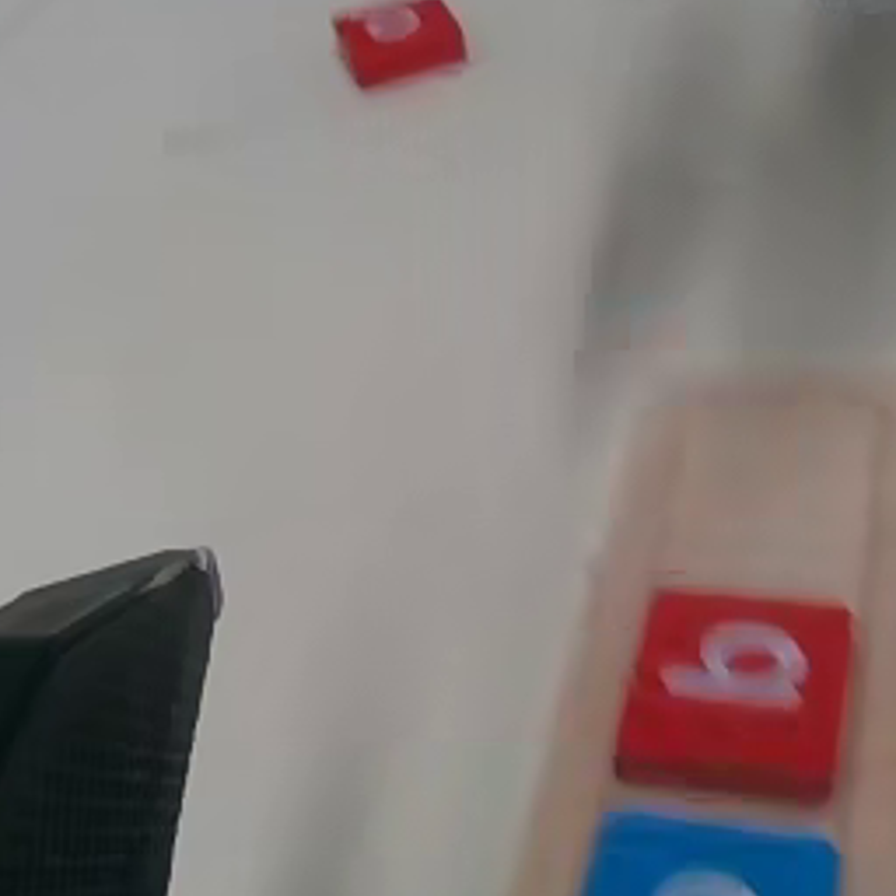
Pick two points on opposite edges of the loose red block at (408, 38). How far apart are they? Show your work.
Physical size ≈ 3.1 cm
Endpoints: (340, 54), (459, 27)
Size in pixels = √((459 − 340)² + (54 − 27)²) = 122 px
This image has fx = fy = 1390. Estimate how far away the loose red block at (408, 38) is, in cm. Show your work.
Depth = focal length × physical size / size in pixels = 1390 × 3.1 / 122 = 35.3 cm
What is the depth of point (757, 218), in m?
0.290
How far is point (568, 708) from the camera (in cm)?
20.3
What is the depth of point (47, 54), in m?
0.387
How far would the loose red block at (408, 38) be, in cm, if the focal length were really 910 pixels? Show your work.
Depth = focal length × physical size / size in pixels = 910 × 3.1 / 122 = 23.1 cm
